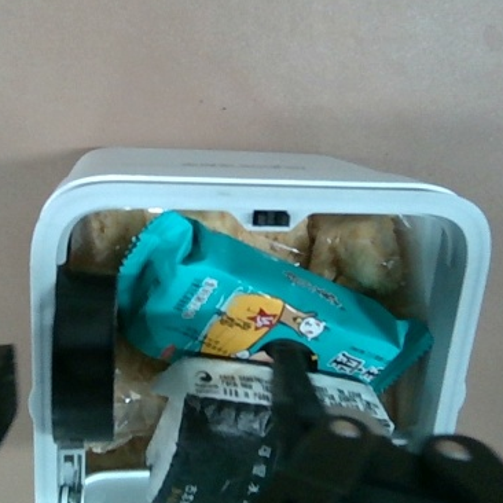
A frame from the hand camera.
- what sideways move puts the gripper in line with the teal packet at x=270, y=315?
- 4.2 cm right
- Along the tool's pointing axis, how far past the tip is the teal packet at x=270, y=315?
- 1.7 cm
